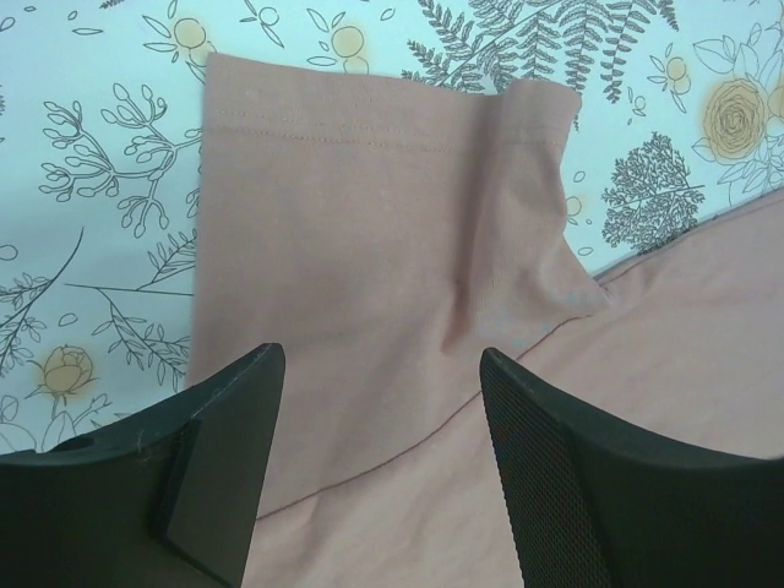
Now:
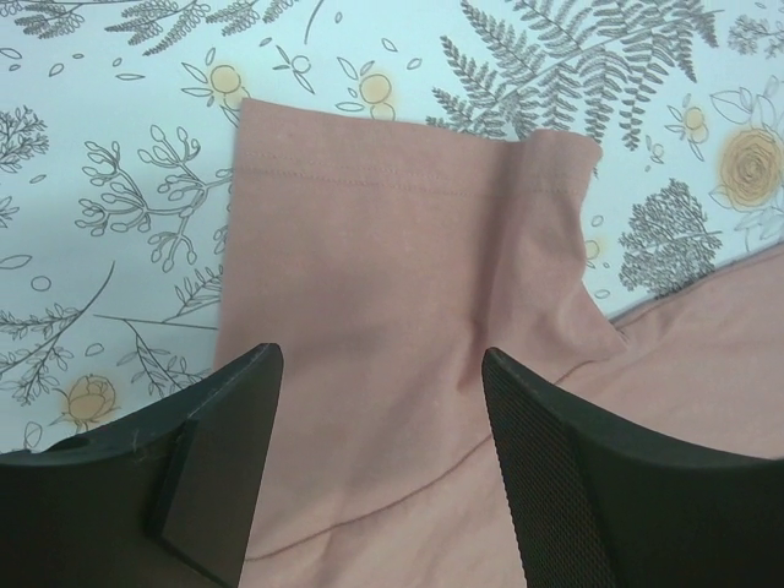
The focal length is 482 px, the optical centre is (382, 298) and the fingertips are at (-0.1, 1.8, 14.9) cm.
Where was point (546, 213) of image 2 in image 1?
[526, 166]
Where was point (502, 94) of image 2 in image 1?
[480, 46]
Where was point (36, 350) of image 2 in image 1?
[6, 322]
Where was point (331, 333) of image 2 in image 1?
[311, 298]
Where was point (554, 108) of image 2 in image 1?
[533, 60]
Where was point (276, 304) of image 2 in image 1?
[254, 269]
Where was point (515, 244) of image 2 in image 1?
[495, 199]
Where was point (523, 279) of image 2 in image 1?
[504, 235]
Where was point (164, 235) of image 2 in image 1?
[134, 199]
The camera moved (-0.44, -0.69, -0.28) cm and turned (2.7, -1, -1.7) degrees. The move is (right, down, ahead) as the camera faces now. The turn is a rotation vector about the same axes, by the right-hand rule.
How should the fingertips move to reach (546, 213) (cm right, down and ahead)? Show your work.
In image 1: (526, 166)
Lens distortion: small
Without the rotation = (526, 166) rotated by (-2.7, 1, 1.7) degrees = (537, 194)
Disparity in y = 194 - 213 = -19 px
Pixels from centre = 194 - 298 = -104 px
Depth = (focal length * move down - pixels from centre * move ahead) / disparity = (482 * (-0.69) - (-104) * (-0.28)) / (-19) = (-332.58 - 29.12) / (-19) = -361.7 / (-19) = 19.0 cm
Right of the camera = (x - centre x) * depth / focal length = (546 - 382) * 19.0 / 482 = 6.5 cm
Down from the camera = (y - centre y) * depth / focal length = (213 - 298) * 19.0 / 482 = -3.4 cm
Offset = (right, down, depth) - fingertips = (6.5, -3.4, 19.0) - (-0.1, 1.8, 14.9) = (6.6, -5.2, 4.1) cm
Would the fingertips close on that exact spot? no
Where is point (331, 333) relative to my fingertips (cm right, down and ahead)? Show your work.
In image 1: (311, 298)
Lens distortion: small, but the shift is too small to rely on once the turn is undone
Estimated depth: about 20.2 cm
Right of the camera = (x - centre x) * depth / focal length = (331 - 382) * 20.2 / 482 = -2.1 cm
Down from the camera = (y - centre y) * depth / focal length = (333 - 298) * 20.2 / 482 = 1.5 cm
Offset = (right, down, depth) - fingertips = (-2.1, 1.5, 20.2) - (-0.1, 1.8, 14.9) = (-2.0, -0.3, 5.3) cm
Would the fingertips close on that exact spot? no
